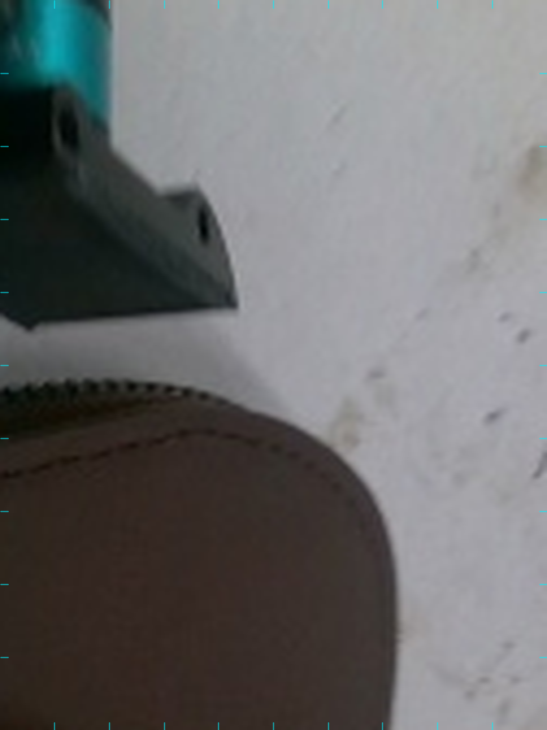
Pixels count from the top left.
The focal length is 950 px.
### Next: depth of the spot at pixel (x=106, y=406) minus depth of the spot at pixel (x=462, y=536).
-0.066 m

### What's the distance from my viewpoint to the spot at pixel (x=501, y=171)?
0.156 m

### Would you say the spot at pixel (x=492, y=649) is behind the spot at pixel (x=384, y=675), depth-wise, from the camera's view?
Yes

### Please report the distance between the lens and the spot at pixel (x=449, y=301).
0.155 m

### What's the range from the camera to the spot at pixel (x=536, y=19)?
0.155 m

